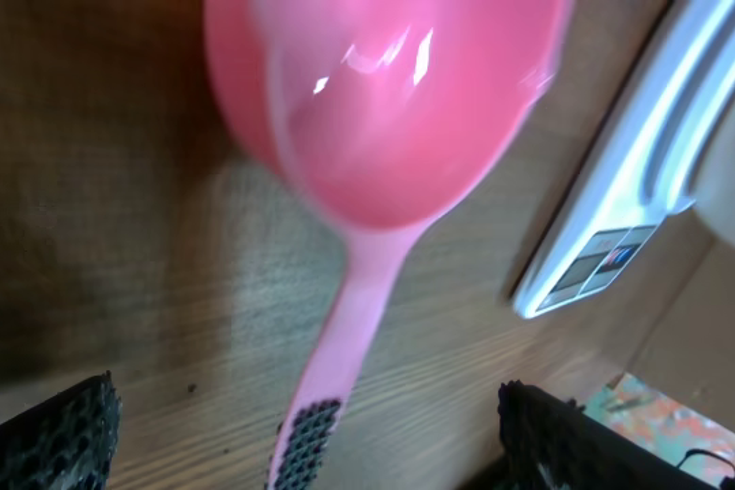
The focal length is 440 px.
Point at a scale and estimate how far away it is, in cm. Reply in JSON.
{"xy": [628, 192], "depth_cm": 22.0}
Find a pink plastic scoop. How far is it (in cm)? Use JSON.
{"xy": [377, 90], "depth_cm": 10.4}
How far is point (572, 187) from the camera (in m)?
0.234
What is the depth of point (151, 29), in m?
0.076
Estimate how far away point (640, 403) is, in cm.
206.3
